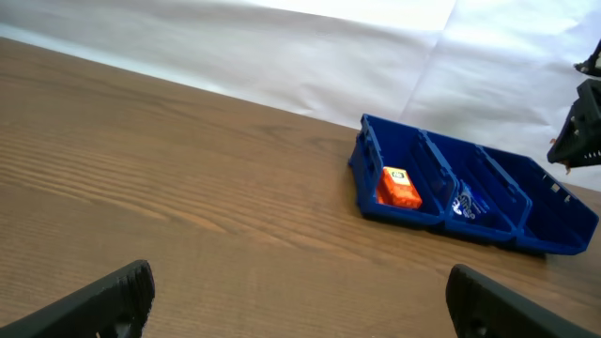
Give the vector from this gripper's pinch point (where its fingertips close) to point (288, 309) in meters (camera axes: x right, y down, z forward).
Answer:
(-0.005, 0.086, 0.169)

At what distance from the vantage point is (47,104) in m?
0.427

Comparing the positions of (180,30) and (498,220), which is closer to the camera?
(498,220)

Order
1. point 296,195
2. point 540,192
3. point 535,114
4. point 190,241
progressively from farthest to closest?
1. point 535,114
2. point 540,192
3. point 296,195
4. point 190,241

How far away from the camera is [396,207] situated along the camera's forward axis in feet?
1.217

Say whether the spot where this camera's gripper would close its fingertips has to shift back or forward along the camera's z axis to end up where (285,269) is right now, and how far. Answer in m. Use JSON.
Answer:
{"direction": "forward", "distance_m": 0.202}

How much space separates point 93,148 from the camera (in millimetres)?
375

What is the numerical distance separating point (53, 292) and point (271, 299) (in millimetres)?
169

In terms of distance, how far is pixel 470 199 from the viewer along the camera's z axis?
0.421 metres

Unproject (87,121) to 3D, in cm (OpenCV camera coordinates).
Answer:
(-28.6, -6.7, 41.9)

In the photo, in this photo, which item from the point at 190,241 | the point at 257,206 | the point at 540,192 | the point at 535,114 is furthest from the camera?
the point at 535,114

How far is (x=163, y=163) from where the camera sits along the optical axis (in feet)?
1.263

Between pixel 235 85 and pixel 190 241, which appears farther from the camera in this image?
pixel 235 85

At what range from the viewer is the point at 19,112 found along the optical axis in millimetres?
397

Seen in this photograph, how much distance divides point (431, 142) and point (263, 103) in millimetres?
323

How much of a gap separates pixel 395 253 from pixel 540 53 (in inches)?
18.38

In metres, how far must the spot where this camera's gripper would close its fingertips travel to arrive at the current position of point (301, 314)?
0.191

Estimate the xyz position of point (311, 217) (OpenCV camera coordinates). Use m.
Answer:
(0.021, 0.058, 0.372)

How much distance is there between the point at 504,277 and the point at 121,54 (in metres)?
0.715

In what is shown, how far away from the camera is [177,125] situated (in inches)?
18.47

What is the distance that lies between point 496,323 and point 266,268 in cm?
24.6

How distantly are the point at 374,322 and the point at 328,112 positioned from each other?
0.418 meters

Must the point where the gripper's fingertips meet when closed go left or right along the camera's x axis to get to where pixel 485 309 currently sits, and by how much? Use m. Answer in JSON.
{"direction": "right", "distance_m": 0.045}

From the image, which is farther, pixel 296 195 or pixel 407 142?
pixel 407 142

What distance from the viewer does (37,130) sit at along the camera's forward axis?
1.237ft

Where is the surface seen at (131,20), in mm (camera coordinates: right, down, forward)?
(-293, -270, 545)

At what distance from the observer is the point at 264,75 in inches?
22.75
